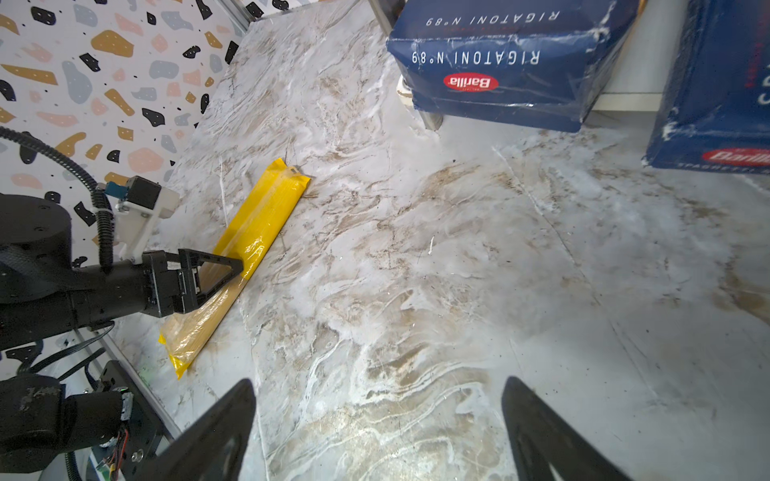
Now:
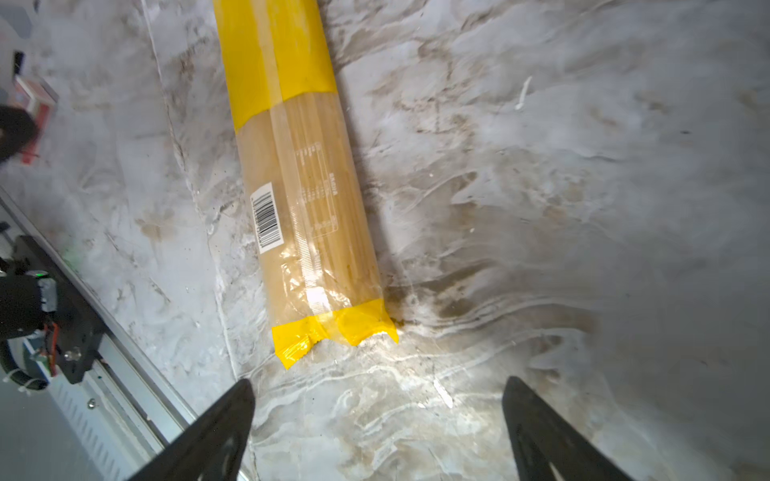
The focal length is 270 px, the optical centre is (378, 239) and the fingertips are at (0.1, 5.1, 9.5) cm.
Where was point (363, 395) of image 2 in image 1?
[355, 455]
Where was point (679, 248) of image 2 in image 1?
[519, 324]
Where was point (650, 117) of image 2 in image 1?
[491, 255]
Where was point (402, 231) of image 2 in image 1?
[374, 329]
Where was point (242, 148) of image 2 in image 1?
[278, 284]
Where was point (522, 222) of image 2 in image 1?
[439, 317]
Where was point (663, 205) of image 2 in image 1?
[506, 301]
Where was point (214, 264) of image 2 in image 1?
[254, 366]
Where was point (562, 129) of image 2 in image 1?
[452, 263]
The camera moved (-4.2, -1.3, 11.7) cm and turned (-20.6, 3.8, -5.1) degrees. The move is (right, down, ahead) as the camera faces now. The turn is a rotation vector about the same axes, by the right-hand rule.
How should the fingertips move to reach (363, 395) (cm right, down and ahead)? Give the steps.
In image 1: (355, 455)
Lens distortion: small, but non-square pixels can throw off triangulation
Depth by eye ≈ 17.9 cm
Right of the camera ≈ -1.0 cm
Down from the camera ≈ 9.7 cm
Offset = (right, down, depth) − fingertips = (-1.0, 9.7, 17.9) − (0.1, 5.1, 9.5) = (-1.1, 4.6, 8.4) cm
Between the fingers? no
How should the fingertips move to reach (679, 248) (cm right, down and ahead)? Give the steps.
In image 1: (519, 324)
Lens distortion: small
Corrected for the turn = (519, 324) rotated by (20.6, -3.8, 5.1) degrees = (487, 234)
Parallax in x = 487 − 679 = -192 px
Pixels from centre = 487 − 378 = 109 px
Depth = (focal length × move right − pixels from centre × move ahead) ÷ parallax = (270 × (-4.2) − 109 × 11.7) ÷ (-192) = (-1134 − 1275.3) ÷ (-192) = -2409.3 ÷ (-192) = 12.5 cm
Right of the camera = (x − centre x) × depth ÷ focal length = (679 − 378) × 12.5 ÷ 270 = 13.9 cm
Down from the camera = (y − centre y) × depth ÷ focal length = (248 − 239) × 12.5 ÷ 270 = 0.4 cm
Offset = (right, down, depth) − fingertips = (13.9, 0.4, 12.5) − (0.1, 5.1, 9.5) = (13.8, -4.7, 3.0) cm
Between the fingers? no
